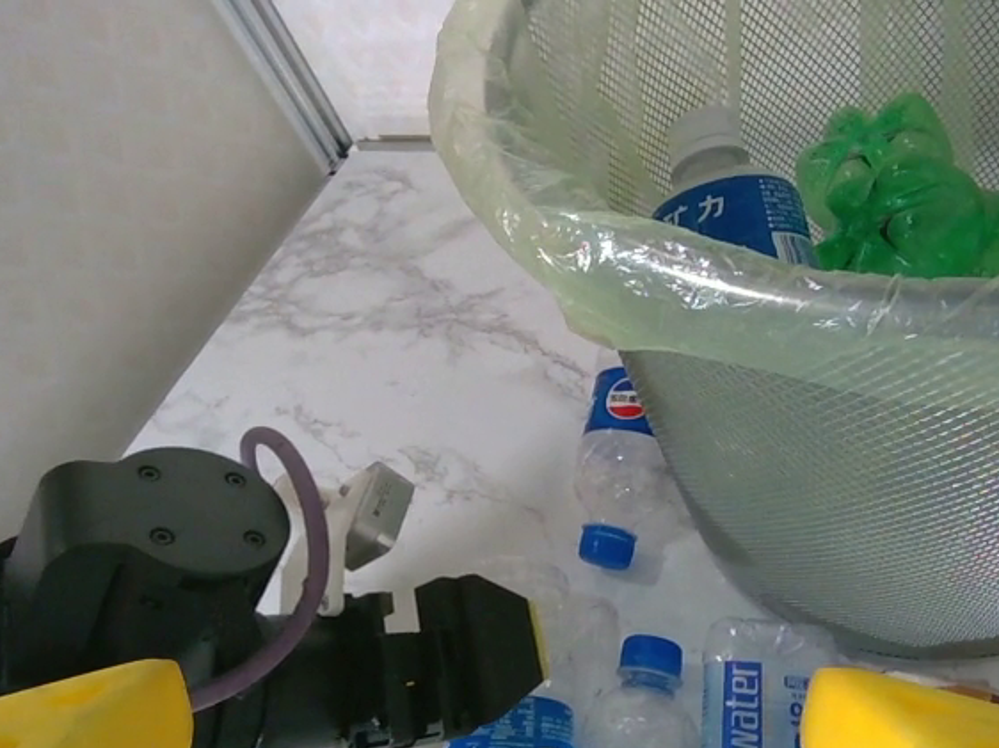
> Looking through the gripper camera, what's the vertical distance between the gripper's aim line and the blue-labelled bottle @ (733, 198)?
0.042 meters up
> Suppose you drive the end effector forward by 0.1 meters. Would you still come up short of the Pepsi-labelled bottle @ (626, 466)? Return a boolean.
true
> The blue-labelled bottle @ (733, 198) sideways from the fingers: how far?
0.089 meters right
> How distant is the bin @ (635, 267) from the gripper fingertips?
around 0.091 meters
> What's the left-right separation from the fingertips to the Pepsi-labelled bottle @ (626, 466)?
0.073 meters right
